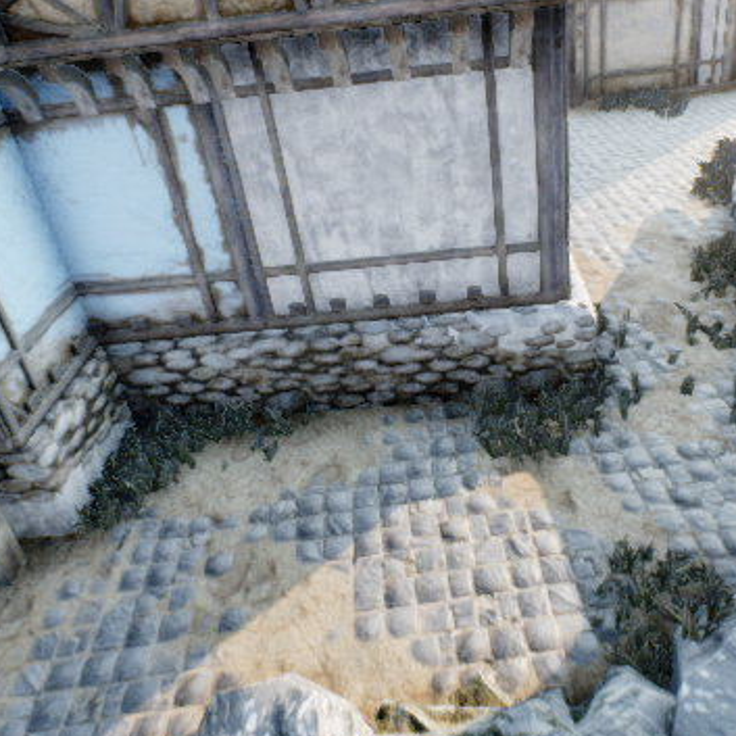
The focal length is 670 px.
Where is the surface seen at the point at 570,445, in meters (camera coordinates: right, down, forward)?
(1.96, 0.69, 6.48)

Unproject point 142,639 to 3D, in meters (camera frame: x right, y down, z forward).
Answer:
(-1.68, 1.98, 5.72)

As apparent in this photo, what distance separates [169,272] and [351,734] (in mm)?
4378

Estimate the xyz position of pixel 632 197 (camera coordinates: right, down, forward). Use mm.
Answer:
(4458, -2878, 10538)

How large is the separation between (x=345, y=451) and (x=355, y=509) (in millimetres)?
760

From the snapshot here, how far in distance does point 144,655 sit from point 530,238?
4.68 meters

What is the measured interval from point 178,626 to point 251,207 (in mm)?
3531

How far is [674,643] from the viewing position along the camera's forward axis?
4.72 metres

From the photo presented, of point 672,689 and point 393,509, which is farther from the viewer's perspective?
point 393,509

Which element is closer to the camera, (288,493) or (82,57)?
(82,57)

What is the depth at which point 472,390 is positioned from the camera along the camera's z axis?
717 centimetres

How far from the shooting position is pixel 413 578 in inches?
223

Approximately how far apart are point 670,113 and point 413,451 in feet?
35.2

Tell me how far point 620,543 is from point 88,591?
4.34m

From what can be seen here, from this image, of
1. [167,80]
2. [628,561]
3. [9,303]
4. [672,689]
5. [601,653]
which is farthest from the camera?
[9,303]

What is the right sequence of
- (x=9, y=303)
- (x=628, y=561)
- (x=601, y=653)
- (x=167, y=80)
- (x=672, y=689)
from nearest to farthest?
(x=672, y=689), (x=601, y=653), (x=628, y=561), (x=167, y=80), (x=9, y=303)

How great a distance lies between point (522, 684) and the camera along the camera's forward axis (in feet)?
16.0

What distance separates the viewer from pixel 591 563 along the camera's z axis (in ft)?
18.0

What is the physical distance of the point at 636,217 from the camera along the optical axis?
9925 millimetres

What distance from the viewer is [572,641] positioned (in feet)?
16.5

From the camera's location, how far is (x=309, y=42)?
5.31 meters

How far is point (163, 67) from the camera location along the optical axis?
555cm

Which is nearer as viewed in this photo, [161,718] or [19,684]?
[161,718]
